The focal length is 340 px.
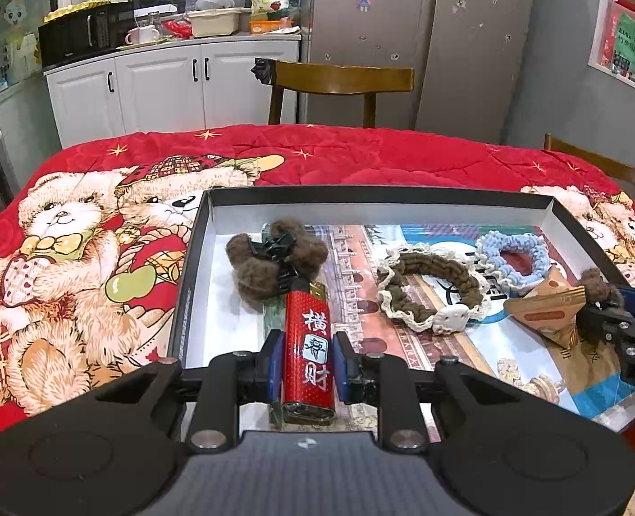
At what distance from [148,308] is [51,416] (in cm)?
14.9

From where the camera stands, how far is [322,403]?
12.9 cm

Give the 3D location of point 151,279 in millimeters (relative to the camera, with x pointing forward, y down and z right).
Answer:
(210, 14, -113)

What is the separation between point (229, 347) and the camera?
6.84 inches

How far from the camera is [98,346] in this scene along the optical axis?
0.166 meters

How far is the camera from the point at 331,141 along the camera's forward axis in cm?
39.2

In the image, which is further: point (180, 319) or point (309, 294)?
point (309, 294)

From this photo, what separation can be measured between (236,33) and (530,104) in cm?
140.2

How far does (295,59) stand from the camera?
1.352 meters

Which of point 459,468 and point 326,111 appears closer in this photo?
point 459,468

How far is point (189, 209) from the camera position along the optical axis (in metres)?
0.274

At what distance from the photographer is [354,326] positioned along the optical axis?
7.45 inches

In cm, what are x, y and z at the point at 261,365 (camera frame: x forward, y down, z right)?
(10.8, 3.6, -1.9)

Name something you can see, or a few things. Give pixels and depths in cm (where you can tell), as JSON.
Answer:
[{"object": "blue crochet scrunchie", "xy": [512, 259]}, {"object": "brown crochet scrunchie", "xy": [430, 288], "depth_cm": 21.5}, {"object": "tan snack packet", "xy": [552, 305], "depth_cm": 16.9}, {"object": "black box", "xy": [376, 193], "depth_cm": 24.7}, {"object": "red lighter", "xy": [307, 347], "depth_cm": 14.6}, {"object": "red teddy-bear quilt", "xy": [84, 247], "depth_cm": 23.0}]

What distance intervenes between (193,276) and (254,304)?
0.132 ft

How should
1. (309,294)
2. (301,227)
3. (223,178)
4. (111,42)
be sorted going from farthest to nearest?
(111,42)
(223,178)
(301,227)
(309,294)

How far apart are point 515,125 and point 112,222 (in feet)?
5.292

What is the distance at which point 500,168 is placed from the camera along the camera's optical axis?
0.396m
